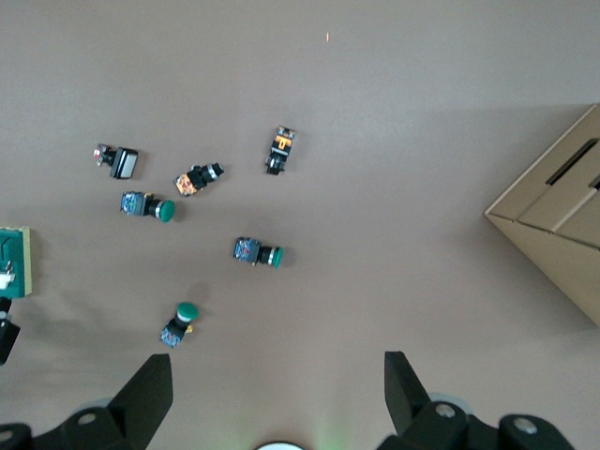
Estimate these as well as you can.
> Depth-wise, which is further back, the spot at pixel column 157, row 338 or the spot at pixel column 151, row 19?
The spot at pixel column 157, row 338, it's more distant.
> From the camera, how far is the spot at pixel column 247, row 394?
It's about 682 mm away.
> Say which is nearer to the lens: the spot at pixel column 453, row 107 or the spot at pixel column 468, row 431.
The spot at pixel column 468, row 431 is in front.
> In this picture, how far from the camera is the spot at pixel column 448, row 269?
630 mm or so.
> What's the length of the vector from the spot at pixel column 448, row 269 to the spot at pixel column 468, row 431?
Close to 572 mm.
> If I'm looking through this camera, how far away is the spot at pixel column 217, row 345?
663 mm, roughly.
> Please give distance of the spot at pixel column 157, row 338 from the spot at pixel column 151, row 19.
Approximately 540 mm.
